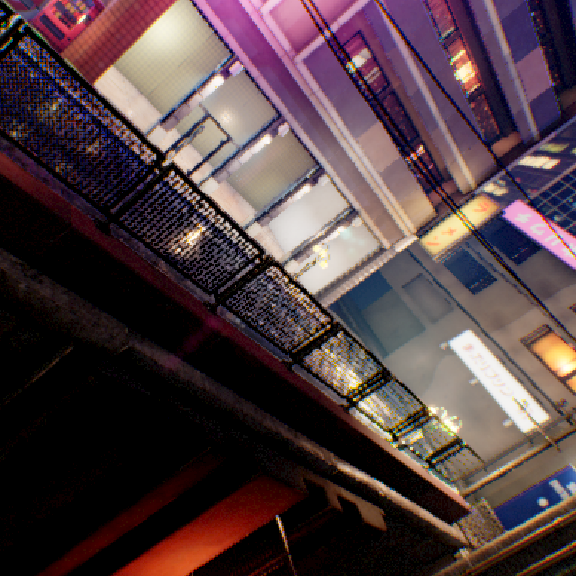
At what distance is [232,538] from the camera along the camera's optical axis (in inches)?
376

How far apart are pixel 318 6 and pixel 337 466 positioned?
13325 mm

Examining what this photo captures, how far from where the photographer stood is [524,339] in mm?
28417

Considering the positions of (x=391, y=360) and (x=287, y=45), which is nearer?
(x=287, y=45)

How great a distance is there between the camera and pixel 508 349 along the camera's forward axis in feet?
92.4

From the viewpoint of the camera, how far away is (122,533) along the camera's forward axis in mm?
8129

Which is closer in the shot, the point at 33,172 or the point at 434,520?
the point at 33,172

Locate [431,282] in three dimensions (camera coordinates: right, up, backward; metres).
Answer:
(9.21, 0.56, -32.77)

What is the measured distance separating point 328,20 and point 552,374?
2108 centimetres

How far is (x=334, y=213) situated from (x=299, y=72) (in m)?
10.8

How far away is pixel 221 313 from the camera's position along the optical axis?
11.9 metres

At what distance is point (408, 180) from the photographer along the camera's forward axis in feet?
66.5

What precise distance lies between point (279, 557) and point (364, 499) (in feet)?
9.67

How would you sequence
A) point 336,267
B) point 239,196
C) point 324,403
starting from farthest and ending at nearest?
point 239,196 → point 336,267 → point 324,403

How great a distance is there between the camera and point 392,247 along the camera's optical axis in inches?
894

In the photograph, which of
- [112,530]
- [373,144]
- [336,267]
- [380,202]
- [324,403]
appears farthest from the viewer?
[336,267]

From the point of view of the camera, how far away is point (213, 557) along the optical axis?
10658 mm

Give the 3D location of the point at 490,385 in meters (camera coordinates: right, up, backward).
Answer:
(10.58, -4.96, -27.52)

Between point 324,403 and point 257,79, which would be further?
point 257,79

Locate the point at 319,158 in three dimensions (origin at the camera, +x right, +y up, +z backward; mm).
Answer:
(1174, 5109, -18275)

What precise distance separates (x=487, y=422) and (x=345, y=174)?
15896 mm

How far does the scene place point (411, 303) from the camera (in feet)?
107

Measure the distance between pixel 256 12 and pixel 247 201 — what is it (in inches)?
541
